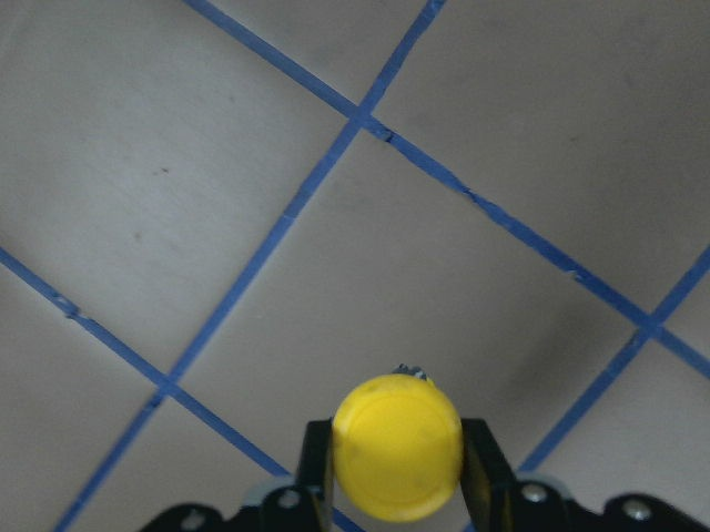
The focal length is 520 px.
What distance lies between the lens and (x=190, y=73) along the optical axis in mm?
365

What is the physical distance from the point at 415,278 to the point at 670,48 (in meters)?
0.216

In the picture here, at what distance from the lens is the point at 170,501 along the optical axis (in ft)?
1.295

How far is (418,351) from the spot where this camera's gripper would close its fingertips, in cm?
20.2

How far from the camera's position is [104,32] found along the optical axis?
37.1cm

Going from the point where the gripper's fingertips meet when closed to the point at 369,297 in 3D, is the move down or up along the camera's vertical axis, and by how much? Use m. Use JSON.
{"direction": "up", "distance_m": 0.036}

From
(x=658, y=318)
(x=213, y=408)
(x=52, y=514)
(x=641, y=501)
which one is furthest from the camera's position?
(x=52, y=514)

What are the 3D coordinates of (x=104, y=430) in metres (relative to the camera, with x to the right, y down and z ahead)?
(-0.194, 0.127, 0.397)

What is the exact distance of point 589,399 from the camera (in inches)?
13.64

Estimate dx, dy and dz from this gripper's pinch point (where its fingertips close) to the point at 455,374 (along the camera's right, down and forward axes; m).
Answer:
(0.056, 0.017, 0.197)

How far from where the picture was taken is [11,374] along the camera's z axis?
15.89 inches

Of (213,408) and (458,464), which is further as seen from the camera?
(213,408)

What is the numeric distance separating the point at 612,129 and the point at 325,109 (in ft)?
0.617

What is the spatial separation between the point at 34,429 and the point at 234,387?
171 millimetres

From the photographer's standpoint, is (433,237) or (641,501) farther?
(433,237)

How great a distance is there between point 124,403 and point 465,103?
33.1 centimetres

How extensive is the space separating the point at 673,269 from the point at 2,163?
484 mm

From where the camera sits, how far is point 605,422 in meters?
0.346

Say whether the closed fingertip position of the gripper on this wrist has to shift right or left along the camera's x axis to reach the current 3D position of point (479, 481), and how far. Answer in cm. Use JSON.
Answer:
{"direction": "right", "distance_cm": 2.0}

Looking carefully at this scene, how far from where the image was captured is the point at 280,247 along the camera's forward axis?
0.366 m

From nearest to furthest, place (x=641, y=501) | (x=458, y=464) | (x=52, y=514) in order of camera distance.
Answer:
(x=641, y=501)
(x=458, y=464)
(x=52, y=514)

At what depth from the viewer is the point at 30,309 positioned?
397 mm

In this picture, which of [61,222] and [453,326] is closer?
[453,326]

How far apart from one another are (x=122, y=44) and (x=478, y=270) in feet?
0.983

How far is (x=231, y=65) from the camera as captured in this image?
0.360m

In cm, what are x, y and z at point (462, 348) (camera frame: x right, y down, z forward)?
(7.2, 5.7, 35.5)

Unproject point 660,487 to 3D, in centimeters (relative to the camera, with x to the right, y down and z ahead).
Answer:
(20.4, 14.9, 34.5)
